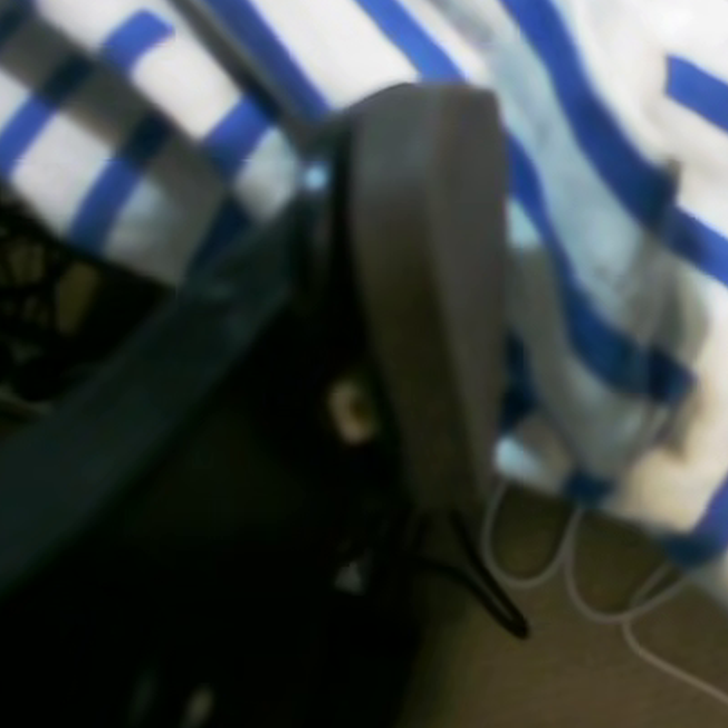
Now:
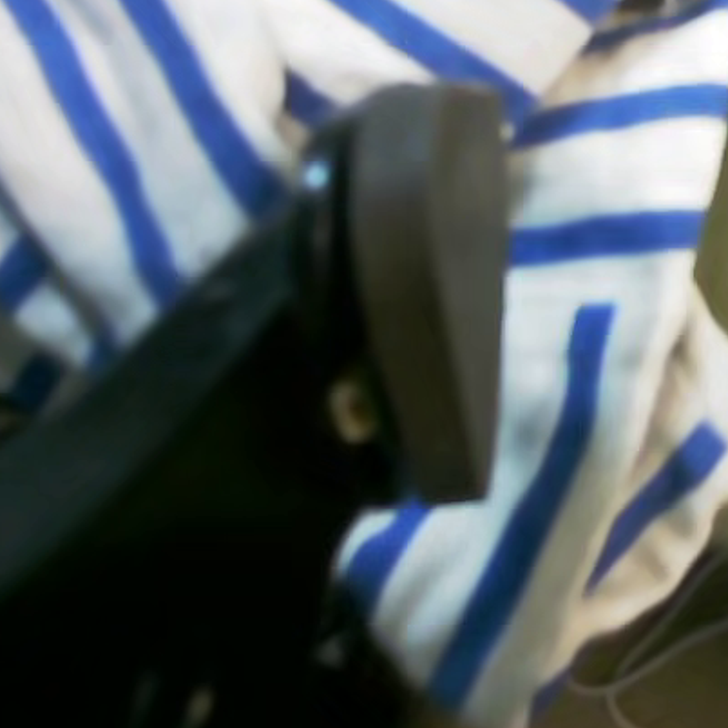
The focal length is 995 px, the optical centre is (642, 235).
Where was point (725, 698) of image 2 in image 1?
out of view
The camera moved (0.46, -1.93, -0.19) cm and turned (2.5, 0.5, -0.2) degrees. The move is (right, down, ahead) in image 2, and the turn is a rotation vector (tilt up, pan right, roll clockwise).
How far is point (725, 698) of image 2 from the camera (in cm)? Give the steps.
In image 1: out of view, so can't triangulate
Estimated depth ≈ 83.5 cm
